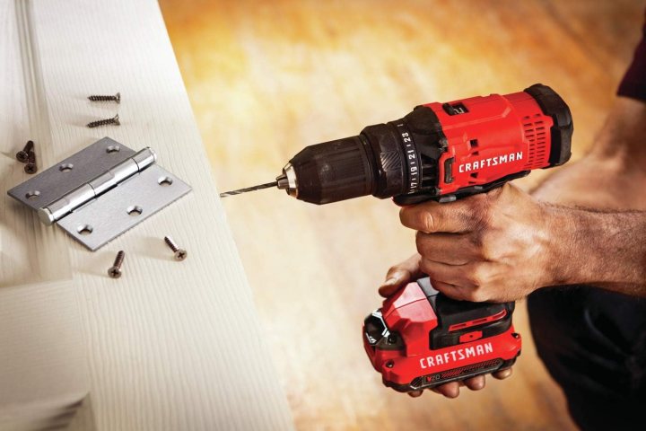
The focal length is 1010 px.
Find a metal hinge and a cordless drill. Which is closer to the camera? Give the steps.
Metal hinge: at (101, 191), depth ≈ 62.3 cm
Cordless drill: at (441, 176), depth ≈ 75.4 cm
Depths: 62.3 < 75.4
Answer: metal hinge
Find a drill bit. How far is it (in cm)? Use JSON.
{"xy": [248, 189], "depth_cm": 73.7}
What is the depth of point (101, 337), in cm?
54.7
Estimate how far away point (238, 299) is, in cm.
56.5
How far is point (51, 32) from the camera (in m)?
0.69
